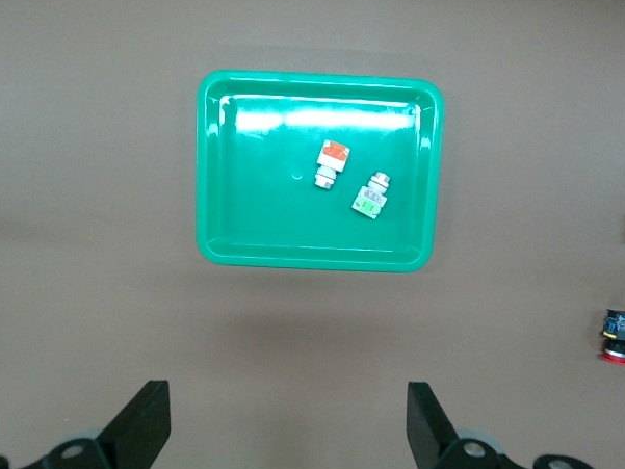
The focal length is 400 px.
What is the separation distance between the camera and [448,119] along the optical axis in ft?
1.86

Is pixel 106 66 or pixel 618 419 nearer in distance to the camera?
pixel 106 66

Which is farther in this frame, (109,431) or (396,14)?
(396,14)

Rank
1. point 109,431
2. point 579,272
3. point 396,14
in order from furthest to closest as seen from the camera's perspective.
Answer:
point 579,272 > point 396,14 > point 109,431

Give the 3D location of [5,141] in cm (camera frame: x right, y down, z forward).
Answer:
(-43.5, -13.1, 57.1)

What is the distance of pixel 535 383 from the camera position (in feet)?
2.05

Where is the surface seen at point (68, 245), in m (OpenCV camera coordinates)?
(-0.361, 0.017, 0.592)

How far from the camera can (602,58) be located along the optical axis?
21.88 inches

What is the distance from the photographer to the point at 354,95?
558 millimetres

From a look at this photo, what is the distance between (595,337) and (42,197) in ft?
2.81

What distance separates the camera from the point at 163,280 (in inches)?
23.62

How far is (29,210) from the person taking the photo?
0.58 m

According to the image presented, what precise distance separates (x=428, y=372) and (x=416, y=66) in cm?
45.5

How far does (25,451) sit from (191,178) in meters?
0.52

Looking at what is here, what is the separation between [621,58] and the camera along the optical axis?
556 mm

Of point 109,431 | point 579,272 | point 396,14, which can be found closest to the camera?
point 109,431

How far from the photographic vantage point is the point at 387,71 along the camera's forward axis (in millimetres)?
559

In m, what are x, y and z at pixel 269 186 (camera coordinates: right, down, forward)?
(-0.061, -0.069, 0.580)

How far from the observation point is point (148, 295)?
23.75 inches

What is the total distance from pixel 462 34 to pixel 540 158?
207mm

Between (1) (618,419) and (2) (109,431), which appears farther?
(1) (618,419)

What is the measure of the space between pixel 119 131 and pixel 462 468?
23.64 inches

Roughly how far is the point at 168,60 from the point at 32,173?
0.26 m
